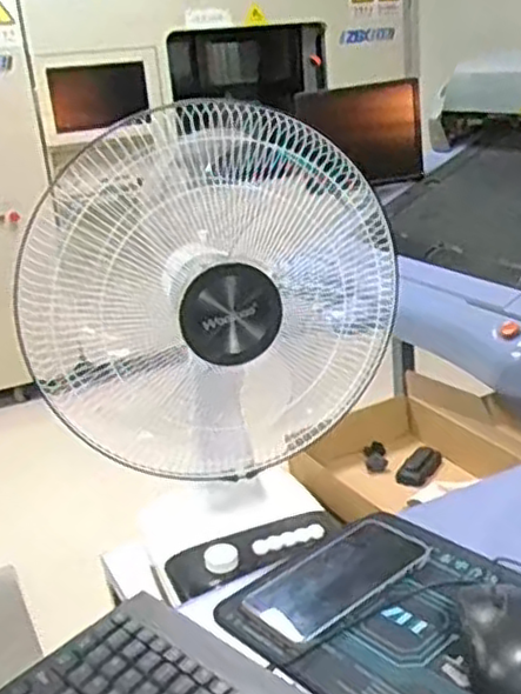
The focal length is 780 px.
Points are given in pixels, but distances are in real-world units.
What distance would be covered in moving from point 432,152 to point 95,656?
7.183 feet

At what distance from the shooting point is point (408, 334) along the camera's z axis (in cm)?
178.5

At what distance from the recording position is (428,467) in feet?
4.456

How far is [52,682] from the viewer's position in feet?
1.829

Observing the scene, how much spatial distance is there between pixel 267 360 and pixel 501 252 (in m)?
1.154

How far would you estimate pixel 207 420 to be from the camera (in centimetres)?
103.3

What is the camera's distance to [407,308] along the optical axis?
1762mm

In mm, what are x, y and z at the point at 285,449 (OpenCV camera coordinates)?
(35, 143, 1087)

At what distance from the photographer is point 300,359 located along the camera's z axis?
1.025 meters

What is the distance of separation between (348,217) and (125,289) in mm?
299

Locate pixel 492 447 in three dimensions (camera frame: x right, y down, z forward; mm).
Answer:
(427, 185, 1424)

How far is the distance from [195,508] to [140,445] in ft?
0.639

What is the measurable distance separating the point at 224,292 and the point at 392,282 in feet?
0.748

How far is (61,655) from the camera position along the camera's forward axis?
58.8cm

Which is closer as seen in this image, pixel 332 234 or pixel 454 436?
pixel 332 234

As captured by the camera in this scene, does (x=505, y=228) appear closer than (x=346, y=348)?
No

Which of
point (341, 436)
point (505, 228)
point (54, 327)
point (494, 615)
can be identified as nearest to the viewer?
point (494, 615)

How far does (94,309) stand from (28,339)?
8.6cm

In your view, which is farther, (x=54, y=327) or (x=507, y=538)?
(x=54, y=327)

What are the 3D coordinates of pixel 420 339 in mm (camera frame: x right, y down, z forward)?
(368, -18, 1783)

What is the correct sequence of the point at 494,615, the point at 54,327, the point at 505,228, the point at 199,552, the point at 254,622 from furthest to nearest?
the point at 505,228, the point at 199,552, the point at 54,327, the point at 254,622, the point at 494,615

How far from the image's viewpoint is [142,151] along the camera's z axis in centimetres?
92.8

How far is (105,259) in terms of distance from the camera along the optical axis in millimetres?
995
